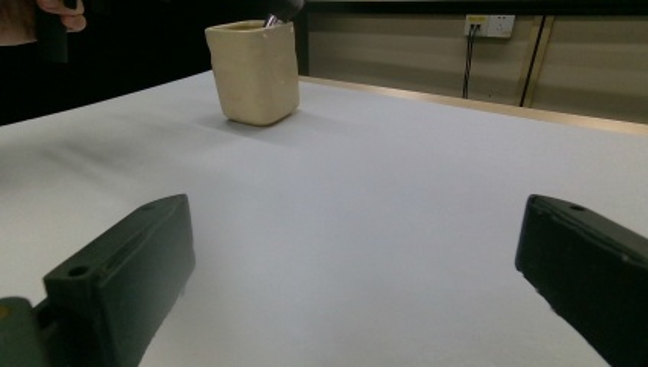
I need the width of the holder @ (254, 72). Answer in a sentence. To grasp the holder @ (254, 72), the gripper must open about 9.9cm.
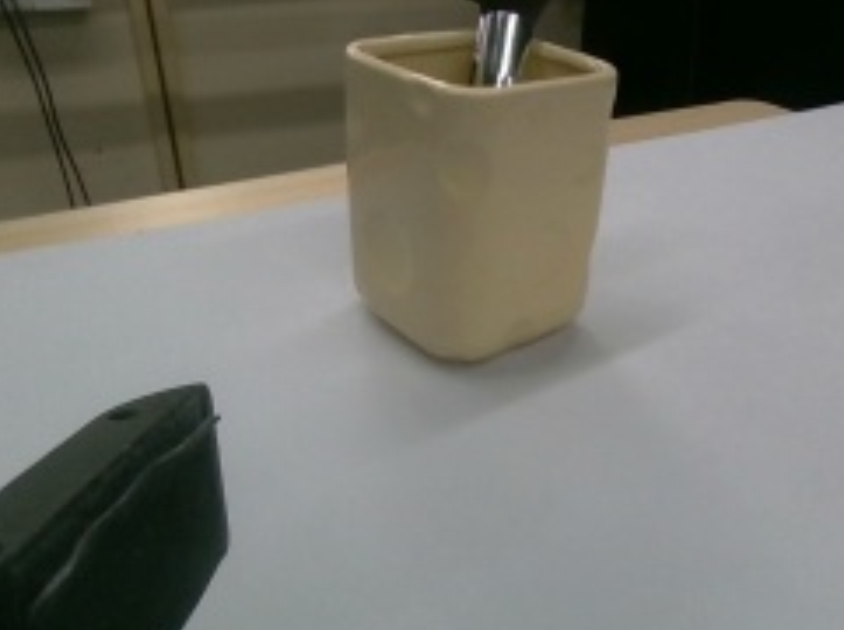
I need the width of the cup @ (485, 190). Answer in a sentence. To grasp the cup @ (485, 190), the gripper must open about 9.5cm.
